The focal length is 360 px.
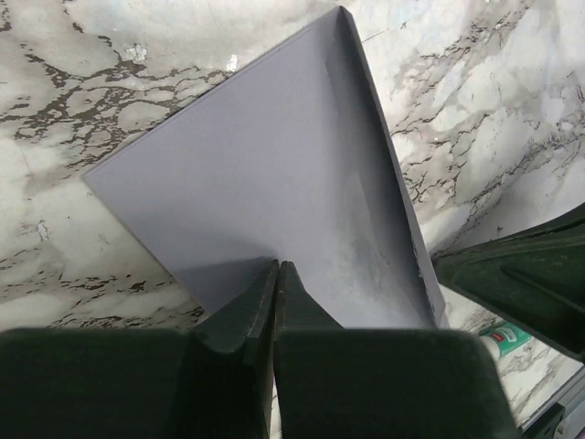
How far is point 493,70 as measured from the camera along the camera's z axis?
0.650 ft

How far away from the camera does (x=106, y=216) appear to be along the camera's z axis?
0.372 feet

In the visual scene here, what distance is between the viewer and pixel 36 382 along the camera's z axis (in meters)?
0.031

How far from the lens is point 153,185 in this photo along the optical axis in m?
0.118

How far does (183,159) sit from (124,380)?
0.323 ft

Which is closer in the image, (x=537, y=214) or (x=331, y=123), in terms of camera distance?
(x=331, y=123)

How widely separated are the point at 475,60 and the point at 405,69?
0.053m

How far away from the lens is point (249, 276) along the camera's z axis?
0.485 ft

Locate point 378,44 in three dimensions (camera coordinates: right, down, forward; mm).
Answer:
(35, -76, 151)

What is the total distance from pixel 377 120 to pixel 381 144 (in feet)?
0.037

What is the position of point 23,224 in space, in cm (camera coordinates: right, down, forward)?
(-7.9, 0.0, 10.3)

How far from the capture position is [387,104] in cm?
16.4

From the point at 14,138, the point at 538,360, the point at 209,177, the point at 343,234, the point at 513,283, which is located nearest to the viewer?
the point at 14,138

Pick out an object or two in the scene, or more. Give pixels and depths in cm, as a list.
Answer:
- envelope (265, 165): 13.7 cm

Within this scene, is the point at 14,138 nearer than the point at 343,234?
Yes

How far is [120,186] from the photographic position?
11.3cm

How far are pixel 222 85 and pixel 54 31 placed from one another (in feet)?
0.156

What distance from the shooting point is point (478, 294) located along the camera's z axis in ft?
0.651
